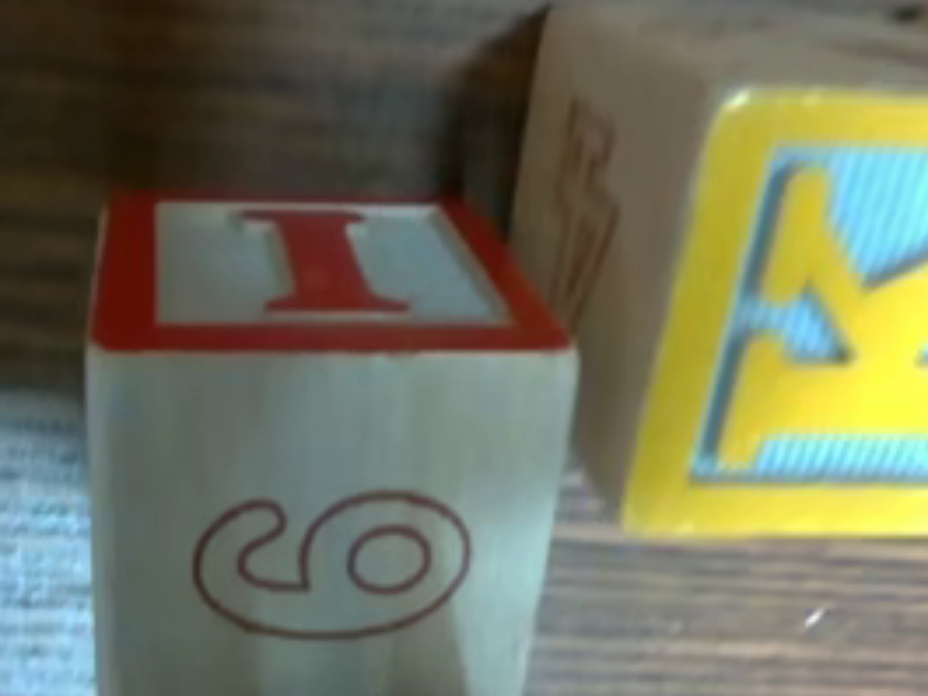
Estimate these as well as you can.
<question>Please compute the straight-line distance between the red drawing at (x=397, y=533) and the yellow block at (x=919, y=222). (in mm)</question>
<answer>~36 mm</answer>
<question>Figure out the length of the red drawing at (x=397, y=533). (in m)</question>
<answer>Best guess, 0.017 m.</answer>
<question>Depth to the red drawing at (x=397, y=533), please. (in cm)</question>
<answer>It's roughly 7.1 cm from the lens.</answer>
